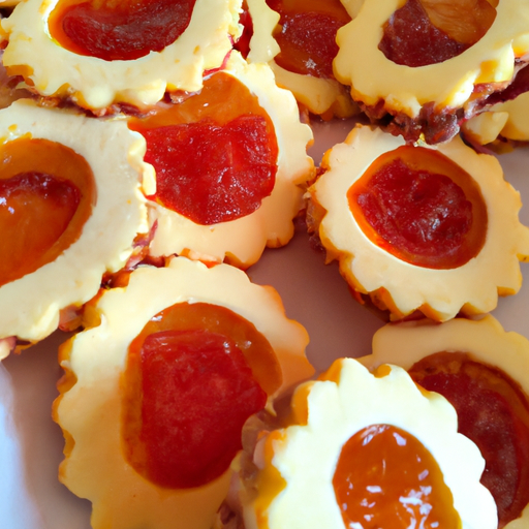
**What does the jam-filled cookie located at [226, 167] measure across in centimetres?**
4.7 cm

**What does the amber jam filling located at [192, 392] measure across in centimetres?**
2.8 cm

**Let me check the distance from the scalloped-edge cookie located at [272, 207] to the amber jam filling located at [192, 392]. Answer in centimetres.**
5.0 cm

**Okay, and how long is the amber jam filling located at [192, 392] in centimetres?**
4.0 cm

